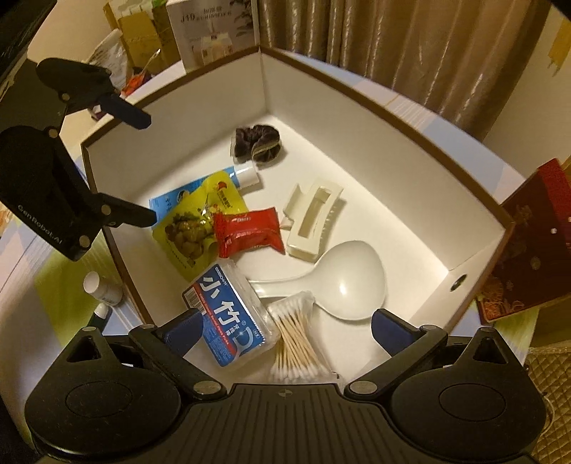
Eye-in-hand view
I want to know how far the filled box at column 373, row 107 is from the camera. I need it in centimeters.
20.1 centimeters
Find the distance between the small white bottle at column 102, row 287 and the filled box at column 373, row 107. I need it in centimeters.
31.8 centimeters
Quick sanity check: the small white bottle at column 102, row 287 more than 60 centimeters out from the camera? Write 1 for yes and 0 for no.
0
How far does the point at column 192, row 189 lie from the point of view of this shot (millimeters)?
296 millimeters
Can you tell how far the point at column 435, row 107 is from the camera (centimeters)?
105.3 centimeters
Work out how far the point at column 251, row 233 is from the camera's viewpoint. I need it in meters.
0.258 meters
